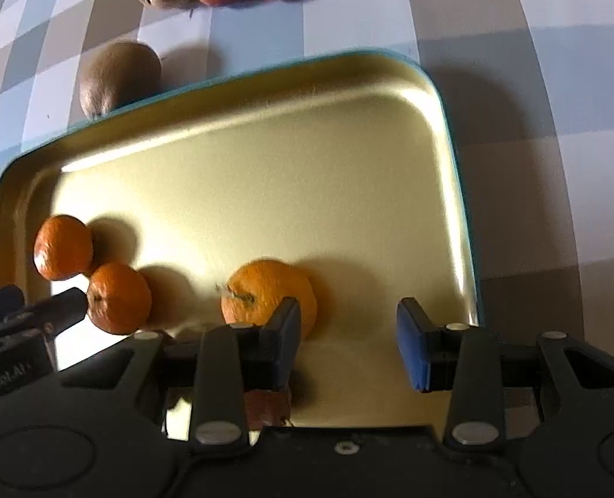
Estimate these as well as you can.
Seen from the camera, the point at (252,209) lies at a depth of 9 in.
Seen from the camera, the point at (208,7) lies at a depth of 10 in.
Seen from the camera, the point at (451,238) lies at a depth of 8 in.
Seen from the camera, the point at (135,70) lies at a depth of 9 in.
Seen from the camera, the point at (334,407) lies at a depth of 8 in.
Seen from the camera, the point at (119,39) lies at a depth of 11 in.
